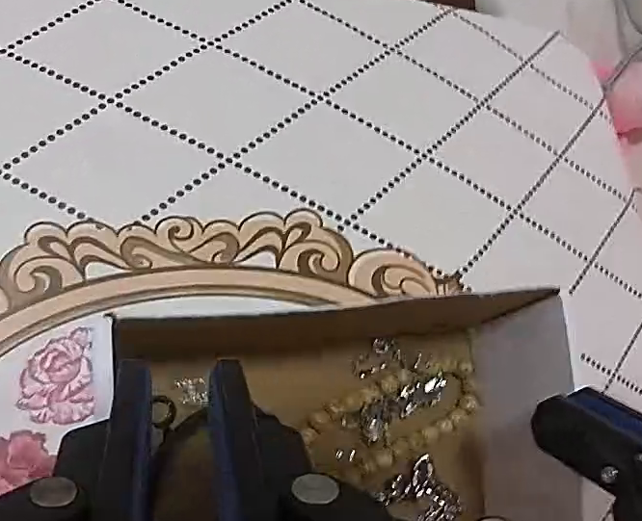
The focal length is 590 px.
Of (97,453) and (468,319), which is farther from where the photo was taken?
(468,319)

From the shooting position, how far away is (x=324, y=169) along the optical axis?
285mm

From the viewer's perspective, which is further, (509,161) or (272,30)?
(509,161)

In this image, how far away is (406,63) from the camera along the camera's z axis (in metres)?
0.324

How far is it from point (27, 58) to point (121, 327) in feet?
0.534

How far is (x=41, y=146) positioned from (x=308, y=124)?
5.10 inches

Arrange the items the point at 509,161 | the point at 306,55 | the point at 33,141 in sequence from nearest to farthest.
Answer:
the point at 33,141 < the point at 306,55 < the point at 509,161

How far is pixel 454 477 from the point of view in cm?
26.1

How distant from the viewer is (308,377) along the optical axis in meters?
0.251

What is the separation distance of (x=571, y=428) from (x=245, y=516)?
0.430 feet

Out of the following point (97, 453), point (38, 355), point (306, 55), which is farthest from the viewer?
point (306, 55)

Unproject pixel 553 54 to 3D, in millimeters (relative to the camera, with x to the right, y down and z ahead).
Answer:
(171, -138, 378)

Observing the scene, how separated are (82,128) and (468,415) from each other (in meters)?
0.225

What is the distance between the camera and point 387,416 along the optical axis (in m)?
0.254

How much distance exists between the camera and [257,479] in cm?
8.7

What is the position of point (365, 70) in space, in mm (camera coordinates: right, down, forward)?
(27, -102, 312)

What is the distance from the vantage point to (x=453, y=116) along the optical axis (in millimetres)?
325

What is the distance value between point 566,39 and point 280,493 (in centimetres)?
40.8

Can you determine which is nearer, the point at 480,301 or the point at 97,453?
the point at 97,453

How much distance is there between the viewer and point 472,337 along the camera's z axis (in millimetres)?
280

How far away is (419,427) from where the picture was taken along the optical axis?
26.2cm

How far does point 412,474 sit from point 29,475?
162mm

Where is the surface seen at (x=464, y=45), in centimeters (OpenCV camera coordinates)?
(9.4, -12.9, 34.6)
